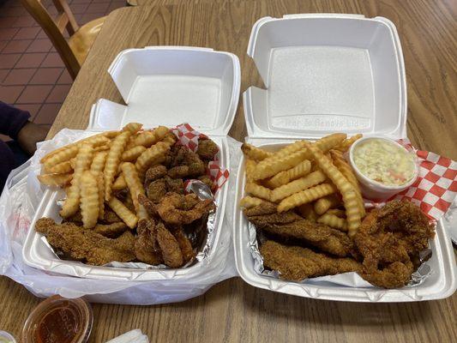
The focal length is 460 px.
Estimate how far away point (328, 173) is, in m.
0.48
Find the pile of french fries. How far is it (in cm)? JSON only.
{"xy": [106, 171], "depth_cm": 51.5}
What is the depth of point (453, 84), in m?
0.67
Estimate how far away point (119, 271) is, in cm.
46.4
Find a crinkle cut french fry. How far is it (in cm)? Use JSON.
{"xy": [342, 189], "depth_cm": 47.0}
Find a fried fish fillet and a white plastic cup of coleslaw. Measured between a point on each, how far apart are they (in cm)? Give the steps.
Fried fish fillet: pixel (304, 231), depth ≈ 46.9 cm
White plastic cup of coleslaw: pixel (382, 167), depth ≈ 50.6 cm
Difference across the image ≈ 11.3 cm
Depth difference = 50.6 − 46.9 = 3.7 cm
Distance = √(difference across the image² + depth difference²) = √(11.3² + 3.7²) = 11.9 cm
